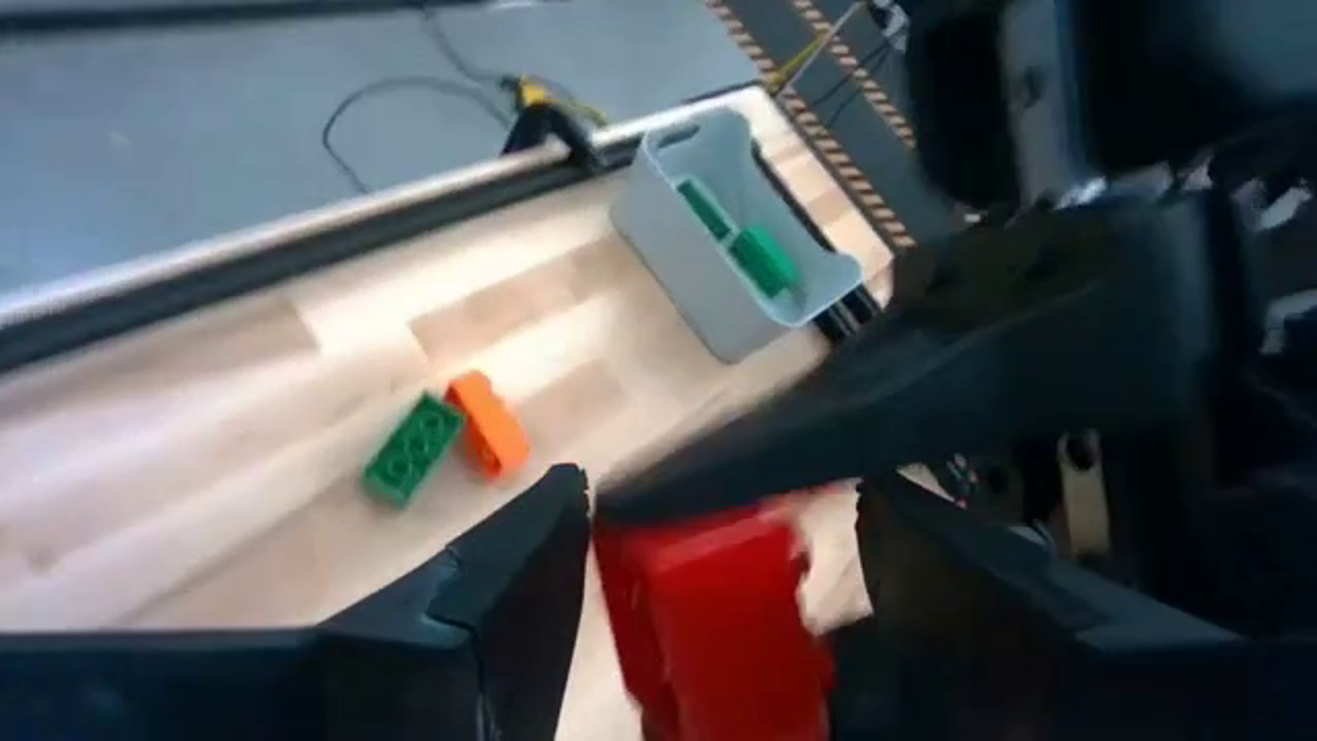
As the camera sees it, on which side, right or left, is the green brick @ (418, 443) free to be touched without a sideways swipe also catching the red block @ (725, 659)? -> Left
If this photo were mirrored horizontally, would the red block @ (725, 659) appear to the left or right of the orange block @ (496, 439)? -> Left
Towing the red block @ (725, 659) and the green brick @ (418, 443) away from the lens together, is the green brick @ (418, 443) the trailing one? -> No
